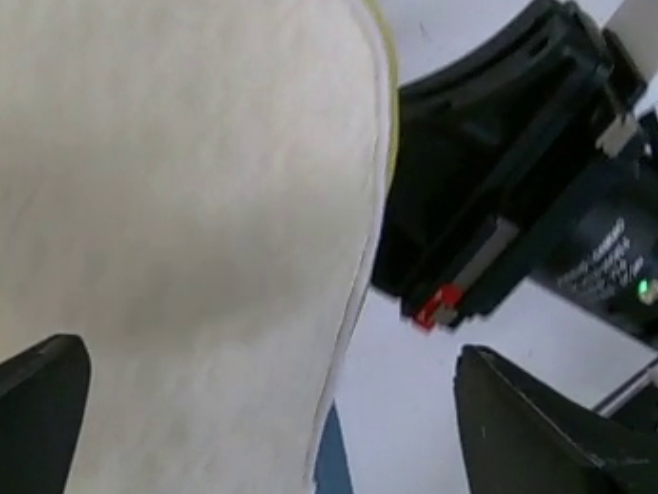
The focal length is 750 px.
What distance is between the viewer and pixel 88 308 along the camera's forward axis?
0.195 m

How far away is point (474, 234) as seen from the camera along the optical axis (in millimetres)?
222

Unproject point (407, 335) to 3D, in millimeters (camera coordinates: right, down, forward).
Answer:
(54, 61, 511)

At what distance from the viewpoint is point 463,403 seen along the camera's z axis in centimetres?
14.4

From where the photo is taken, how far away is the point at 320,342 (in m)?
0.201

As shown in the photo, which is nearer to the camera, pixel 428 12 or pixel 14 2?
pixel 14 2

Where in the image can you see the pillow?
(124, 190)

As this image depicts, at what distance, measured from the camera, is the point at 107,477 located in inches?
7.98

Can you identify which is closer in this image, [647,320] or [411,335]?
[647,320]

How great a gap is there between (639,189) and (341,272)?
0.094 m

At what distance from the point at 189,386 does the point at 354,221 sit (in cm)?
6.3

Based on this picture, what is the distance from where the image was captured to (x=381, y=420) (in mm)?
503

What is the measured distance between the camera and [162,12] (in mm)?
184

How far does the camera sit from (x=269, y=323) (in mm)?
197

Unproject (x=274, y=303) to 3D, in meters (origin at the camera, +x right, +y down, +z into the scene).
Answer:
(-0.014, 0.015, 0.195)

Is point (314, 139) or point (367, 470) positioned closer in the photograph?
point (314, 139)

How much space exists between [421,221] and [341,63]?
2.55 inches

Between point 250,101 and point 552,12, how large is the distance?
0.324 feet
